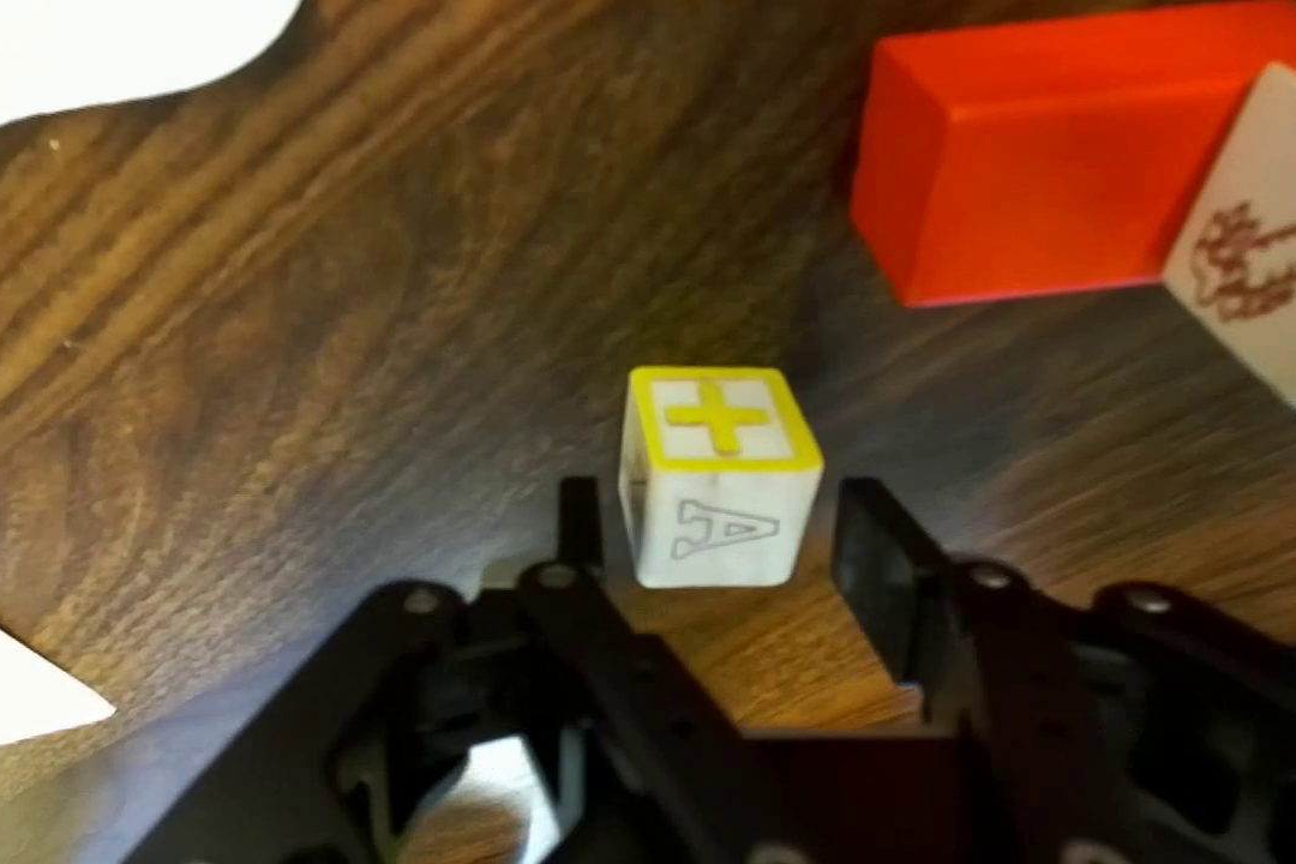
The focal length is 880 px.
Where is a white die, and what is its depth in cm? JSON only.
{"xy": [721, 480], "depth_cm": 14.0}
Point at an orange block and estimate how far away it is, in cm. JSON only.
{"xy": [1042, 179], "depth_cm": 11.2}
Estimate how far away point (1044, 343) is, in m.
0.167
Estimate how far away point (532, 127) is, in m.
0.134
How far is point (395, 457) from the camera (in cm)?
17.7
